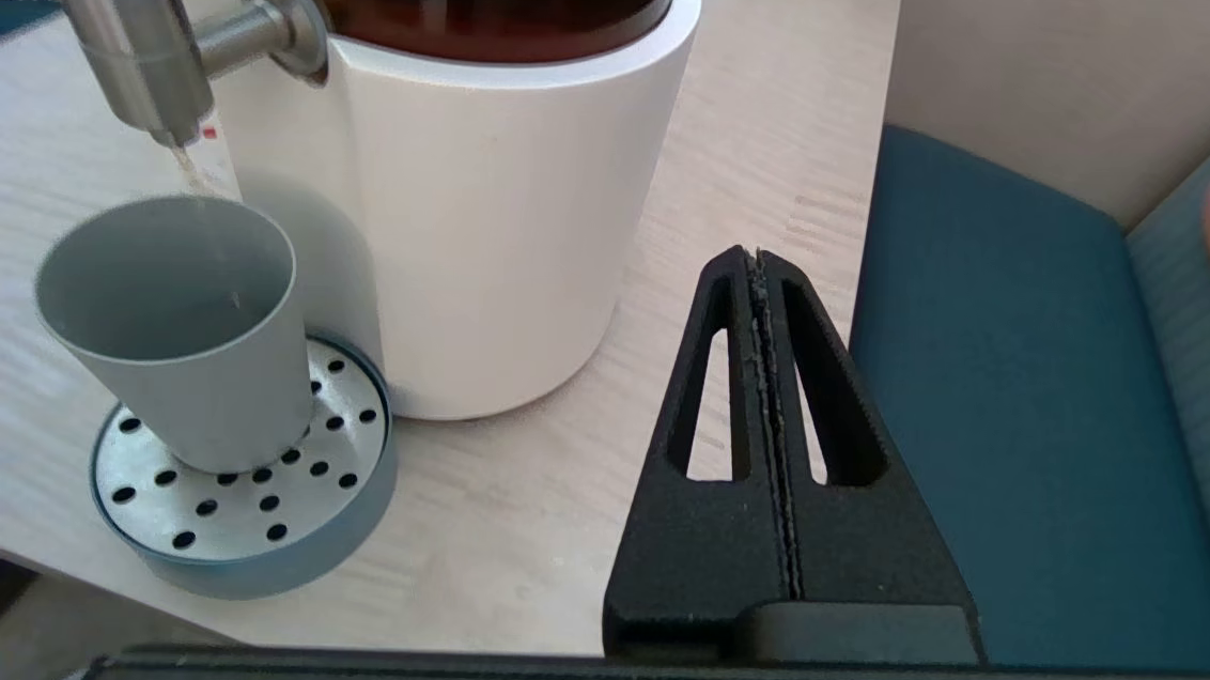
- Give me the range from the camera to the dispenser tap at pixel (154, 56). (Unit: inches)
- It's 7.1 inches away.
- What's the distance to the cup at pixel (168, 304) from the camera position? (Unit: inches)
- I'd say 10.8 inches.
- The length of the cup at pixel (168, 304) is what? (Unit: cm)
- Around 11.4 centimeters long.
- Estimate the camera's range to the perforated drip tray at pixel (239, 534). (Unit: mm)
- 289 millimeters from the camera.
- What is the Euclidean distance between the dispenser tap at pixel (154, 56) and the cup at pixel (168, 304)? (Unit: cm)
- ~13.3 centimeters
